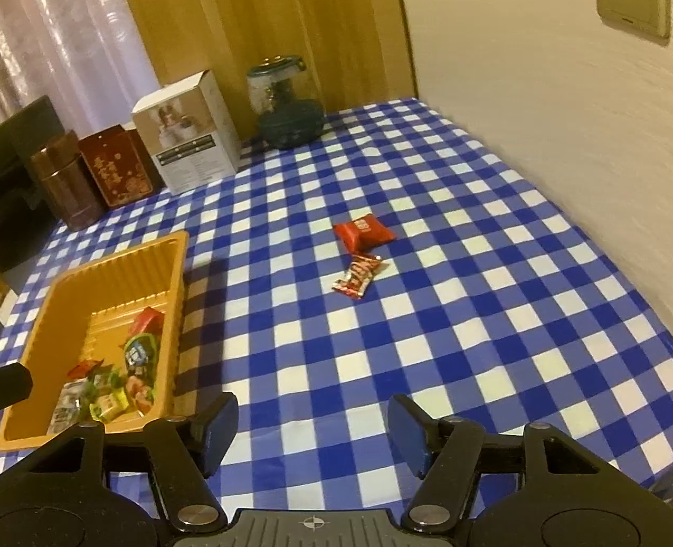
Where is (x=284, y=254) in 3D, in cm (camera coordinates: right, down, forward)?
(-6.2, -2.3, 47.3)

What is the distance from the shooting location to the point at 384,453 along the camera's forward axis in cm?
27.0

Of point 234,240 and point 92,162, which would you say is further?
point 92,162

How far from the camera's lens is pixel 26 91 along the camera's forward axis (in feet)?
3.78

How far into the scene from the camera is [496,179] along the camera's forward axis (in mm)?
501

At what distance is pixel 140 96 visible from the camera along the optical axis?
1358mm

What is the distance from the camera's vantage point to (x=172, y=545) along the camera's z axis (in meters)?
0.05

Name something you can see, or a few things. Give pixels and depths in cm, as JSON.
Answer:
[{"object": "checked tablecloth", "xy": [499, 279], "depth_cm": 37.3}, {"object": "packet", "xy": [363, 232], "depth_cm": 43.3}, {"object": "candy bar", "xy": [358, 275], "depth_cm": 40.2}]

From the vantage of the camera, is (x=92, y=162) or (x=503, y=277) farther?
(x=92, y=162)

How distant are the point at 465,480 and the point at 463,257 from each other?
1.187 ft

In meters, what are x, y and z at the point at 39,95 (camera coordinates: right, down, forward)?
(-1.230, -0.798, 1.194)

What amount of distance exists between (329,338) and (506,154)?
392 millimetres

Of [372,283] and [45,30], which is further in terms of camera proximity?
[45,30]

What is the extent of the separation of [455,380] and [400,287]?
0.393ft

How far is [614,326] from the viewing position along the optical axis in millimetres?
299

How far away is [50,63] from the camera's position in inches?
44.64

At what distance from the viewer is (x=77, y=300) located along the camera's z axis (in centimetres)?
45.1

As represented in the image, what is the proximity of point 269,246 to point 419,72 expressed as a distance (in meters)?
0.53
